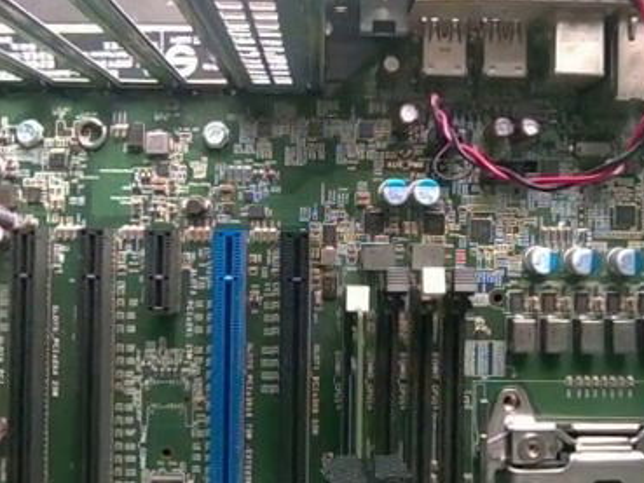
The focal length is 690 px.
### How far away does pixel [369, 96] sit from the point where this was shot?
216 mm.

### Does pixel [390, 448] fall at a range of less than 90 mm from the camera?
No.

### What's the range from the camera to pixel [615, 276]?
217 mm.

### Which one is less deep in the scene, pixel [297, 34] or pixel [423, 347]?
Pixel [297, 34].

